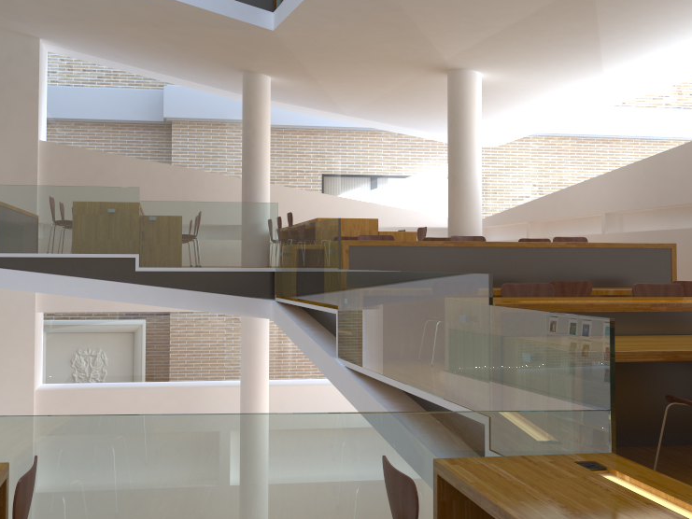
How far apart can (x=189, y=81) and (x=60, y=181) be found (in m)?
2.78

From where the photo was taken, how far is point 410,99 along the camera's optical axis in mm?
12551

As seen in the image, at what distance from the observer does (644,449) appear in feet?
15.1

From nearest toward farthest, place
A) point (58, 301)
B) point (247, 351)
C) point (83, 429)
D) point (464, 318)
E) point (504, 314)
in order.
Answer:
1. point (83, 429)
2. point (504, 314)
3. point (464, 318)
4. point (247, 351)
5. point (58, 301)

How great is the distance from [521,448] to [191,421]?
52.5 inches

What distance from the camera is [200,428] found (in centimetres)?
325

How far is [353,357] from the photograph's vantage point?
269 inches

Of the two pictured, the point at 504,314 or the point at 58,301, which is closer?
the point at 504,314

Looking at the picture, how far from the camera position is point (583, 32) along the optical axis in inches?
333

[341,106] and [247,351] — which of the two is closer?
[247,351]

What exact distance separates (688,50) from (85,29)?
26.4 feet

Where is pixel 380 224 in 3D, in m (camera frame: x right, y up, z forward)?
(0.60, 0.62, 14.59)

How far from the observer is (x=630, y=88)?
10.3 m

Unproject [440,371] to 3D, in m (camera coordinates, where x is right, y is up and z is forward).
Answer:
(0.57, -0.68, 5.15)

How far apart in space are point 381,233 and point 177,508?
23.4ft

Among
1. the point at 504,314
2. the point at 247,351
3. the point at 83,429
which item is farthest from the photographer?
the point at 247,351

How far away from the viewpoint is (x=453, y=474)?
308 centimetres

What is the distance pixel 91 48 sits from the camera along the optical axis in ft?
42.9

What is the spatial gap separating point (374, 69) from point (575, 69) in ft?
8.54

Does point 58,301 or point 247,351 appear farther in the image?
point 58,301

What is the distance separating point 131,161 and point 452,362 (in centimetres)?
991

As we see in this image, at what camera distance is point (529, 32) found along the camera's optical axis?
866 centimetres

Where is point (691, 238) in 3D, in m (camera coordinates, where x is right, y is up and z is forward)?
(3.62, 0.23, 8.96)
